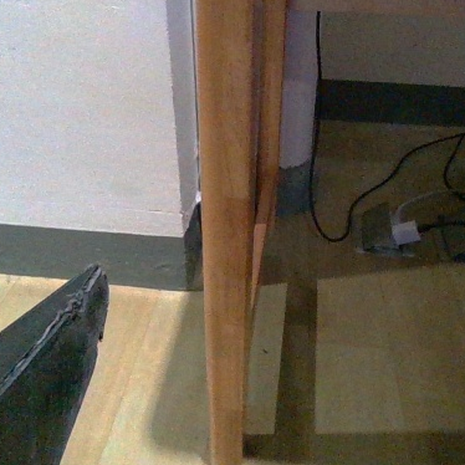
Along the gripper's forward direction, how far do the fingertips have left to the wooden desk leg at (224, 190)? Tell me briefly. 228mm.
